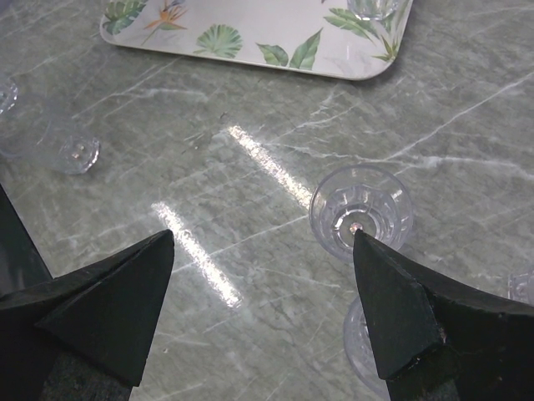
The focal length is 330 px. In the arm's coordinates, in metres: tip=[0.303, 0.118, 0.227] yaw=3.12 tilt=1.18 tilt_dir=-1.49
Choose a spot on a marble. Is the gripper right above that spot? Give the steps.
Marble: pixel (219, 149)
Spot straight below the gripper: (315, 273)
Offset right in the image ≈ -0.116 m
Offset up in the image ≈ 0.155 m
Image right, in the arm's axes = (cos(yaw), sin(yaw)) = (cos(3.12), sin(3.12)) = (-1.000, 0.022)
Image up, in the arm's axes = (-sin(yaw), cos(yaw)) = (-0.022, -1.000)
Move = offset right * image right + offset up * image up = -0.116 * (-1.000, 0.022) + 0.155 * (-0.022, -1.000) = (0.113, -0.158) m
New position = tip + move = (0.303, 0.118) + (0.113, -0.158) = (0.416, -0.040) m
Length of the move = sqrt(0.113^2 + (-0.158)^2) = 0.194 m
Lined up (within 0.02 m)? 0.194 >= 0.02, so no
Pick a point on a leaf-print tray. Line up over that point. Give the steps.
Leaf-print tray: pixel (312, 37)
Spot straight below the gripper: (315, 273)
Offset right in the image ≈ 0.007 m
Offset up in the image ≈ 0.298 m
Image right, in the arm's axes = (cos(yaw), sin(yaw)) = (cos(3.12), sin(3.12)) = (-1.000, 0.022)
Image up, in the arm's axes = (-sin(yaw), cos(yaw)) = (-0.022, -1.000)
Move = offset right * image right + offset up * image up = 0.007 * (-1.000, 0.022) + 0.298 * (-0.022, -1.000) = (-0.014, -0.298) m
New position = tip + move = (0.303, 0.118) + (-0.014, -0.298) = (0.289, -0.180) m
Length of the move = sqrt((-0.014)^2 + (-0.298)^2) = 0.298 m
Already lined up (within 0.02 m)? 0.298 >= 0.02, so no
